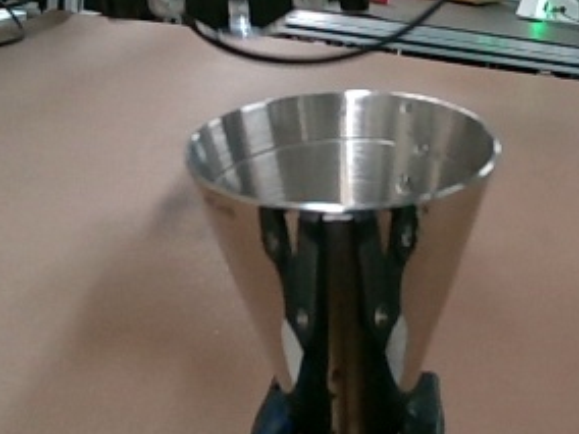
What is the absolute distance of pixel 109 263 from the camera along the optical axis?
1.308 ft

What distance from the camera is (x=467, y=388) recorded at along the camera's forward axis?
0.316m

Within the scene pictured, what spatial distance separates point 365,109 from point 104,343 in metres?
0.230

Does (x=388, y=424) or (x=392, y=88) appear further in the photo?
(x=392, y=88)

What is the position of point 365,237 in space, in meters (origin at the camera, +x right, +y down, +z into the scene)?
(0.009, 0.002, 0.092)

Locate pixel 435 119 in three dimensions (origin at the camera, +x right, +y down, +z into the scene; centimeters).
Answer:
(2.2, -1.5, 11.8)

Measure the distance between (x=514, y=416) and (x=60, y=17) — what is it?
1028 millimetres

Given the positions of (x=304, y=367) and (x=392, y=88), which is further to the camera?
(x=392, y=88)

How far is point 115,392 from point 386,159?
8.07 inches

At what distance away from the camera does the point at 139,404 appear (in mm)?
292

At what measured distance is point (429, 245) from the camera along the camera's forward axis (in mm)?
96

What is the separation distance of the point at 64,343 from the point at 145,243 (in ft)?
0.341

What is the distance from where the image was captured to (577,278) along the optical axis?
16.98 inches

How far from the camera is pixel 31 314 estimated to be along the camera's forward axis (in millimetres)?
346

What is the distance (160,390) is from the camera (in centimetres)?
30.1

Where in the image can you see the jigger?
[341,204]

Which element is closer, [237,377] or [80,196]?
[237,377]

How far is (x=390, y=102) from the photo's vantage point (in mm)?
123
